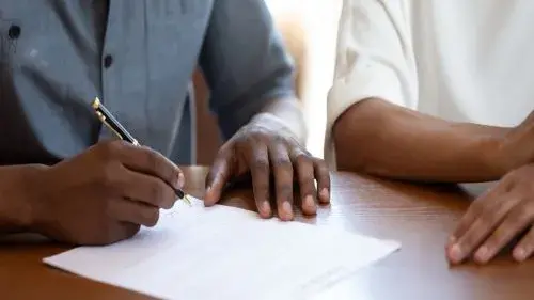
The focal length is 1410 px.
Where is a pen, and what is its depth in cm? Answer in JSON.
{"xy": [122, 132], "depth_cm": 135.5}
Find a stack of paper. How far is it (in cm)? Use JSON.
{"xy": [226, 257], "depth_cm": 125.0}
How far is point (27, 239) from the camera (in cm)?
130.3
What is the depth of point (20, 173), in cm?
130.5
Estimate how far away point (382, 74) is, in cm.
166.6
